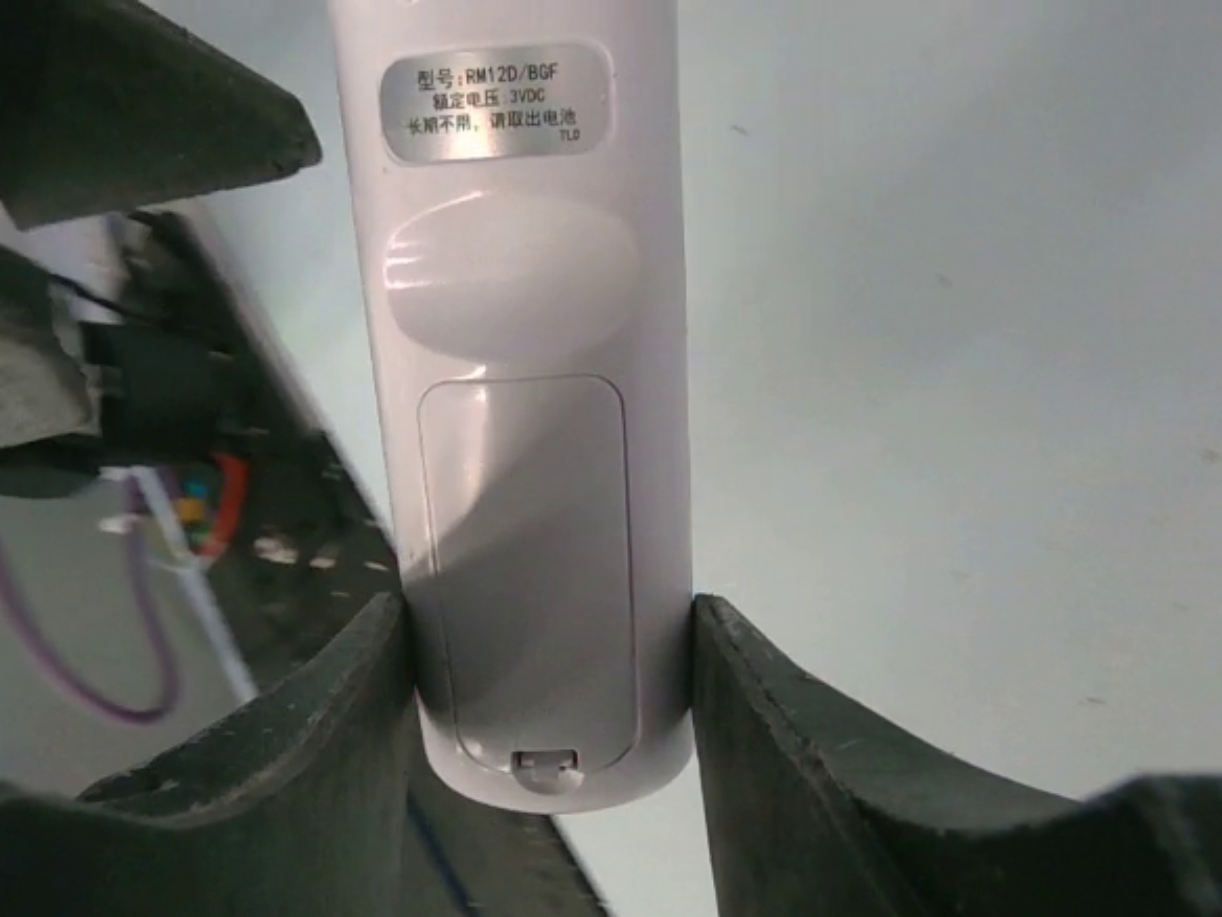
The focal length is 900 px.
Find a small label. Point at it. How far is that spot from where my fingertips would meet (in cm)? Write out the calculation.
Where the fingertips would meet: at (558, 610), depth ~ 14.9 cm
Small label: at (484, 103), depth ~ 10.7 cm
Ahead = object depth - fingertip depth = 10.7 - 14.9 = -4.2 cm
Right of the fingertips ~ -0.9 cm
Down from the fingertips ~ -6.5 cm
Straight-line distance = sqrt(ahead**2 + right**2 + down**2) = sqrt((-4.2)**2 + (-0.9)**2 + (-6.5)**2) = 7.8 cm
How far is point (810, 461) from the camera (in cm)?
26.8
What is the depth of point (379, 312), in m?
0.116
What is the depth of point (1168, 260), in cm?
21.4
